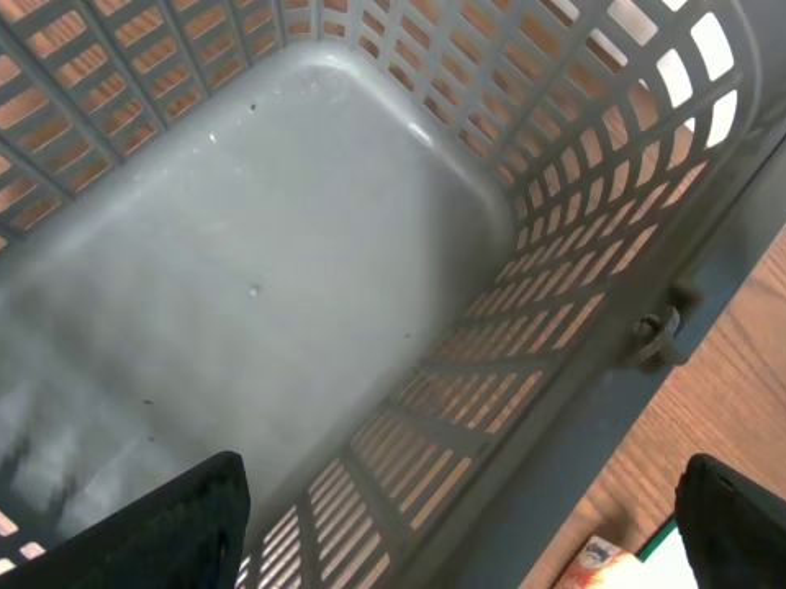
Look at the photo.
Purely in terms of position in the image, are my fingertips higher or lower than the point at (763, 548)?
higher

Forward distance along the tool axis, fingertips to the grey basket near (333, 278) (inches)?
10.6

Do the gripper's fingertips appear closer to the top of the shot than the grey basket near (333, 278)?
no

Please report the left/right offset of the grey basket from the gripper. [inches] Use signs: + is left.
+3.5

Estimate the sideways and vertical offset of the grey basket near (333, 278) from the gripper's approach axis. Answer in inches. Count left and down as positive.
[+3.5, +3.2]

